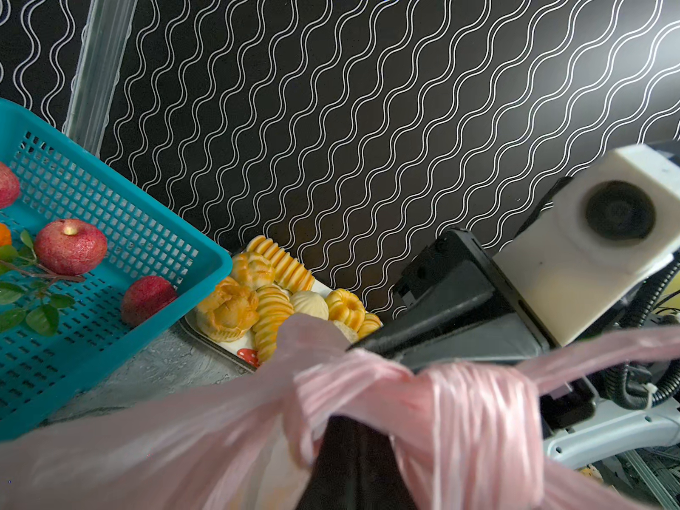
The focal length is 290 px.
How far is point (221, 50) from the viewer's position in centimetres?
48.2

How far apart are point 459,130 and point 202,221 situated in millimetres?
530

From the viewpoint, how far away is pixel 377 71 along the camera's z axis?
1.473ft

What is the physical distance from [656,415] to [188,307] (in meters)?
0.509

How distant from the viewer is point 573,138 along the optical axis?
0.439 metres

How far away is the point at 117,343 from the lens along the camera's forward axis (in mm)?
236

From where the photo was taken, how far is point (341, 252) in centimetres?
59.3

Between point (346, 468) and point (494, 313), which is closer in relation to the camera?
point (346, 468)

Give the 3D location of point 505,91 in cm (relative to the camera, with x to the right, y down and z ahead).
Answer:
(26.7, -24.6, 42.7)

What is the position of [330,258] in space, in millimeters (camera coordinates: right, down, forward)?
(-18, 5, 605)

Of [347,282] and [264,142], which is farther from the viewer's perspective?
[347,282]

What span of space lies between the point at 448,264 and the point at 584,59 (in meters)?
0.489

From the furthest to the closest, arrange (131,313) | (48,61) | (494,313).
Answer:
(48,61)
(131,313)
(494,313)

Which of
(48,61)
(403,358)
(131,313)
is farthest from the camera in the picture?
(48,61)

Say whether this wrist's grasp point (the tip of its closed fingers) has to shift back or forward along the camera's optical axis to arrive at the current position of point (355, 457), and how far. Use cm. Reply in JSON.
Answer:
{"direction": "back", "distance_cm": 3.1}

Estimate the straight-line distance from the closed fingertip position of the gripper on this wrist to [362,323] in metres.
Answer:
0.478

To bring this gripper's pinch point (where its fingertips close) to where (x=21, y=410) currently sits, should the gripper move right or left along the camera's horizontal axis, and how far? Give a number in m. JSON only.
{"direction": "left", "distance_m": 0.188}

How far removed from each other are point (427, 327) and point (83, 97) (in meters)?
0.700

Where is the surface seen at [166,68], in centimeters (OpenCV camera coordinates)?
(-30.4, -30.9, 51.0)

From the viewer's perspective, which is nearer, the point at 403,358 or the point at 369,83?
the point at 403,358

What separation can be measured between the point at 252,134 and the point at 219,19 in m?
0.171

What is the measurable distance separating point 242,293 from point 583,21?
0.624 metres

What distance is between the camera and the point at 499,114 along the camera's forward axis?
1.449ft

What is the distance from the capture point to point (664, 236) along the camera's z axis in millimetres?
81

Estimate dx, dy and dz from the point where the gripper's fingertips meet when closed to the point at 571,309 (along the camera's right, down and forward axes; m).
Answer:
(0.097, -0.023, 0.024)

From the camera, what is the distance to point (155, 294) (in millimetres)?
352

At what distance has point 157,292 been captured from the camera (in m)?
0.353
